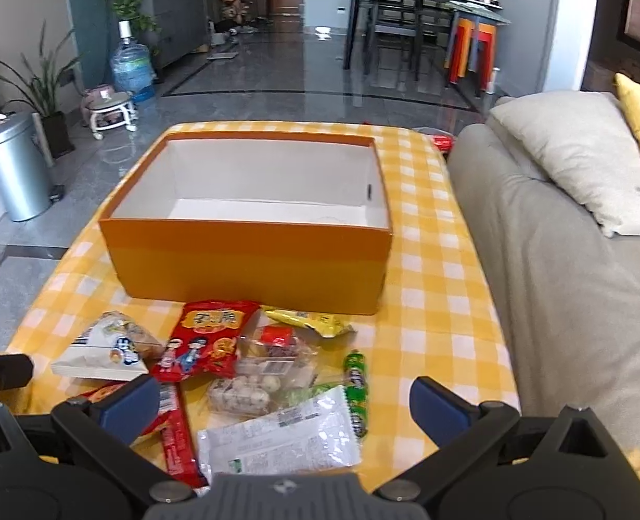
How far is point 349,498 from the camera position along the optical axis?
52mm

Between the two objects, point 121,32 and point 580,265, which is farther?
point 121,32

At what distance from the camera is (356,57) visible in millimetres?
3136

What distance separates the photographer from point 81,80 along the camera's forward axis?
2004mm

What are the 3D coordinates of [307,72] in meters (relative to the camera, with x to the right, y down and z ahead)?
(-0.073, -1.431, 2.733)

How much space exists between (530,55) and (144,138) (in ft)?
7.838

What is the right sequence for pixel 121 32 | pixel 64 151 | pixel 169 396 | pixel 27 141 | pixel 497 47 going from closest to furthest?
pixel 169 396, pixel 27 141, pixel 64 151, pixel 121 32, pixel 497 47

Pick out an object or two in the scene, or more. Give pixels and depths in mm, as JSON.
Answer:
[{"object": "green tube", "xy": [356, 388], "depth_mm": 331}, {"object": "flat white packet", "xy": [282, 435], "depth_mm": 275}, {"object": "orange box", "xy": [245, 258], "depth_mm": 376}, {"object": "beige sofa", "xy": [552, 274], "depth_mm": 548}, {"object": "metal bin", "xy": [15, 164], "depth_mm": 1096}]

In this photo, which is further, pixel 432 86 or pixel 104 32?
pixel 432 86

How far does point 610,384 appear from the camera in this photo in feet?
1.234

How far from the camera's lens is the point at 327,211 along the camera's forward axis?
1.865ft

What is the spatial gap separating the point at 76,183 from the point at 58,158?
396mm

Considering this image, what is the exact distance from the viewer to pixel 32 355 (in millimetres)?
347

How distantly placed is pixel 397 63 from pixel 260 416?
3.457 m

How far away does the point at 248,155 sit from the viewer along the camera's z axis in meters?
0.528

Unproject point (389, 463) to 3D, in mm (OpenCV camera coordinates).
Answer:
(63, 170, 296)

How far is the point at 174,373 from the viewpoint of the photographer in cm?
32.0

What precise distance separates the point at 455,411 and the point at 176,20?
11.216 feet
